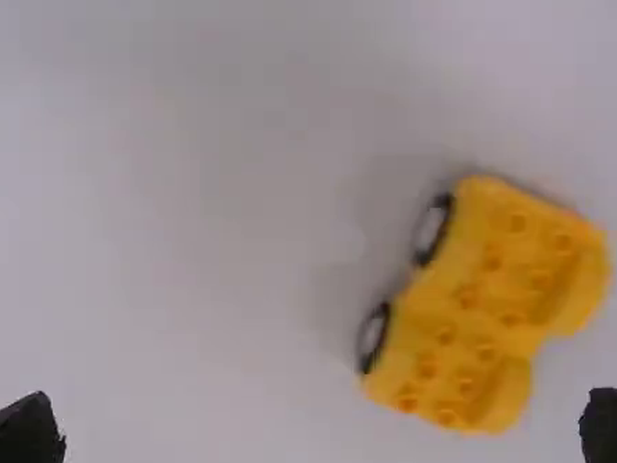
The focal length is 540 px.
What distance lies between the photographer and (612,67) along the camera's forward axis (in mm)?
170

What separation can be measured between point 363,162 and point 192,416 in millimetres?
142

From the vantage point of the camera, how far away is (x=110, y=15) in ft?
0.59

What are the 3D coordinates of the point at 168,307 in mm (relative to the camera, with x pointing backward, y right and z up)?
(-225, -58, -31)

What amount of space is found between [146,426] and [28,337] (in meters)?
0.07

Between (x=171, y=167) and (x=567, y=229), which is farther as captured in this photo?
(x=171, y=167)

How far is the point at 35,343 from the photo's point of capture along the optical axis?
0.24 metres

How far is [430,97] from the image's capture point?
180mm

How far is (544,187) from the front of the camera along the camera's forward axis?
0.19 metres

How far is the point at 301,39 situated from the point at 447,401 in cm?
13.5

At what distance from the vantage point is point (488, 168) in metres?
0.19

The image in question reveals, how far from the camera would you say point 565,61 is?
171 mm

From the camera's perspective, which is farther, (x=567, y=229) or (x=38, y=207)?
(x=38, y=207)

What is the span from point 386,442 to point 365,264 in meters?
0.09

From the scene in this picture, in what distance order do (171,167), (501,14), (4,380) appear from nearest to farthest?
(501,14) → (171,167) → (4,380)

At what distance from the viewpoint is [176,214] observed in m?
0.21

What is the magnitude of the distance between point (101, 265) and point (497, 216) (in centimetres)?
15.2

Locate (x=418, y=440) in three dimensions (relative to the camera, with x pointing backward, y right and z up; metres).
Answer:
(-0.241, 0.049, -0.093)

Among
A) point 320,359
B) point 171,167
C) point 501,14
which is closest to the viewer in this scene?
point 501,14

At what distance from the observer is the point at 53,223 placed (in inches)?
8.42

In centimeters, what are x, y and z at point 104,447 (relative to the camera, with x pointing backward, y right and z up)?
(-26.1, -9.8, -10.3)

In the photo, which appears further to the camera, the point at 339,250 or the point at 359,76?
the point at 339,250

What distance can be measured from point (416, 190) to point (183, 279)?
0.322ft
